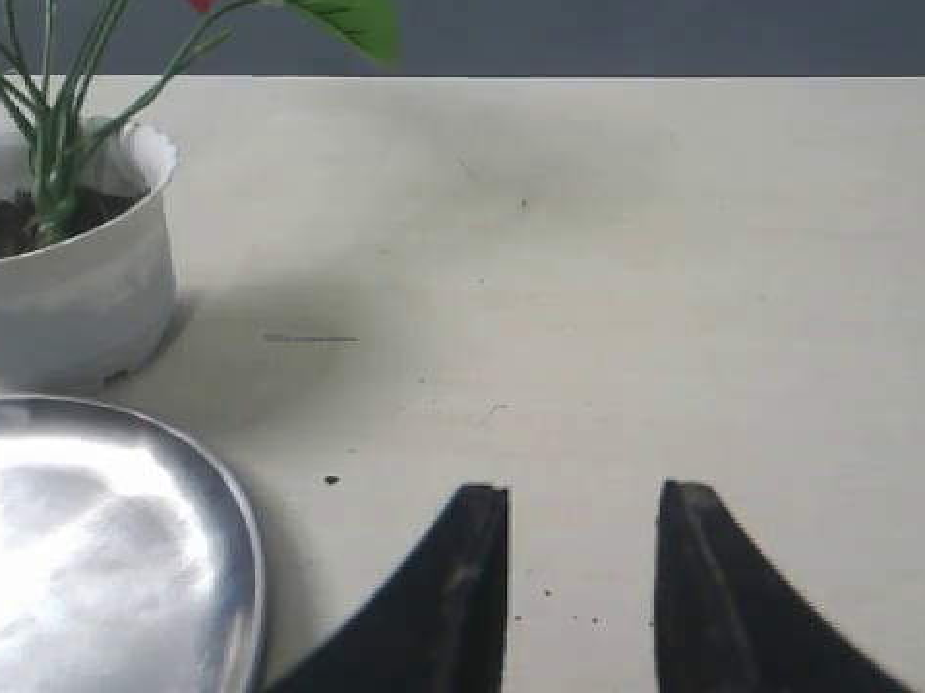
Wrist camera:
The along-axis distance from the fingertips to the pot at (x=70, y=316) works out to 25.4 centimeters.
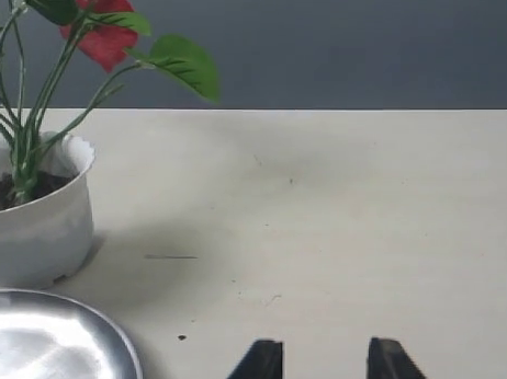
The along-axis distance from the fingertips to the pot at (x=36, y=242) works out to 25.4 centimeters.
